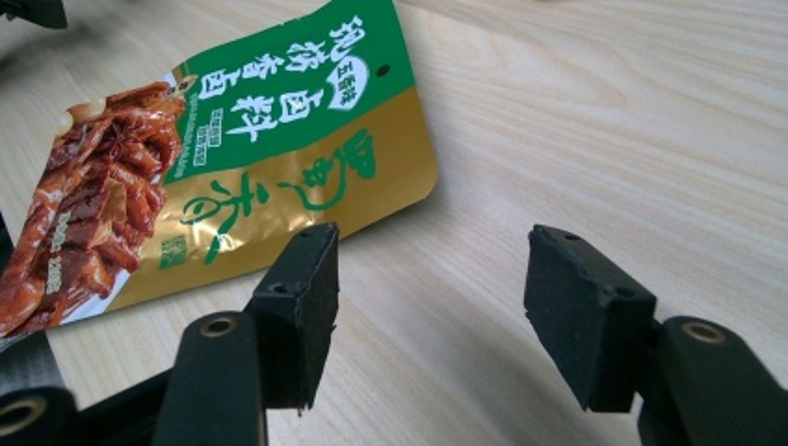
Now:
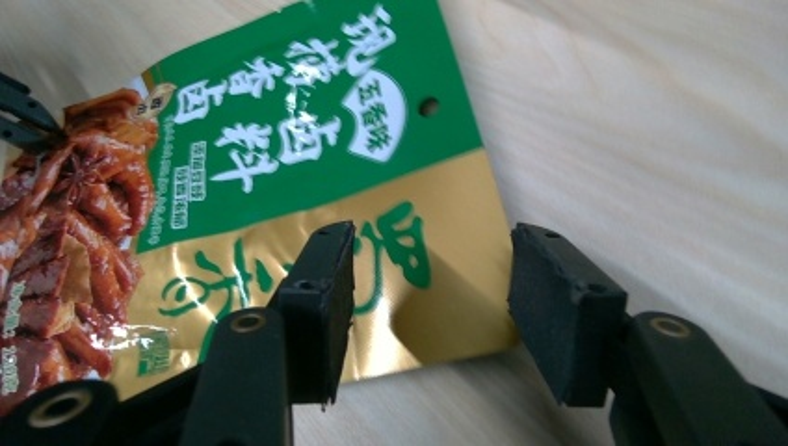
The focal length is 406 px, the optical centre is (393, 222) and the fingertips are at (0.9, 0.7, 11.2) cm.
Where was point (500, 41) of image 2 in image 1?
[442, 40]
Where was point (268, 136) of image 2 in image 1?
[271, 104]
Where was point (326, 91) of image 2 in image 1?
[314, 74]
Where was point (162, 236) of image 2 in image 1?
[186, 172]
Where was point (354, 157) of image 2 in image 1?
[331, 111]
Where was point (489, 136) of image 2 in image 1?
[429, 96]
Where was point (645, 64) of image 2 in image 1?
[538, 47]
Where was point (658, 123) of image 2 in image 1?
[545, 81]
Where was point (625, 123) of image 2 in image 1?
[523, 82]
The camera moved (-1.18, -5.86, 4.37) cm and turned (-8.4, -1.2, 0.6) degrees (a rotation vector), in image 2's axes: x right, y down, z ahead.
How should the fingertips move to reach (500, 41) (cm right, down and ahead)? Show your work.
Same point in image 1: (442, 40)
Lens distortion: small
Corrected for the turn = (442, 40) rotated by (8.4, 1.2, -0.6) degrees = (453, -38)
Shift in y = -38 − 41 = -79 px
Pixels from centre = -38 − 222 = -260 px
Depth = (focal length × move down − pixels from centre × move ahead) / shift = (406 × (-5.86) − (-260) × 4.37) / (-79) = (-2379.16 − (-1136.2)) / (-79) = -1242.96 / (-79) = 15.7 cm
Right of the camera = (x − centre x) × depth / focal length = (500 − 393) × 15.7 / 406 = 4.1 cm
Down from the camera = (y − centre y) × depth / focal length = (41 − 222) × 15.7 / 406 = -7.0 cm
From the fingertips = (right, down, depth) − fingertips = (4.1, -7.0, 15.7) − (0.9, 0.7, 11.2) = (3.2, -7.7, 4.5) cm
Would closing now pinch that exact spot? no
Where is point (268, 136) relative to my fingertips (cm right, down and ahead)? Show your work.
Same point in image 1: (271, 104)
Lens distortion: small
Corrected for the turn = (271, 104) rotated by (8.4, 1.2, -0.6) degrees = (272, 38)
Shift in y = 38 − 136 = -98 px
Pixels from centre = 38 − 222 = -184 px
Depth = (focal length × move down − pixels from centre × move ahead) / shift = (406 × (-5.86) − (-184) × 4.37) / (-98) = (-2379.16 − (-804.08)) / (-98) = -1575.08 / (-98) = 16.1 cm
Right of the camera = (x − centre x) × depth / focal length = (268 − 393) × 16.1 / 406 = -5.0 cm
Down from the camera = (y − centre y) × depth / focal length = (136 − 222) × 16.1 / 406 = -3.4 cm
From the fingertips = (right, down, depth) − fingertips = (-5.0, -3.4, 16.1) − (0.9, 0.7, 11.2) = (-5.9, -4.1, 4.9) cm
Would closing now pinch that exact spot? no
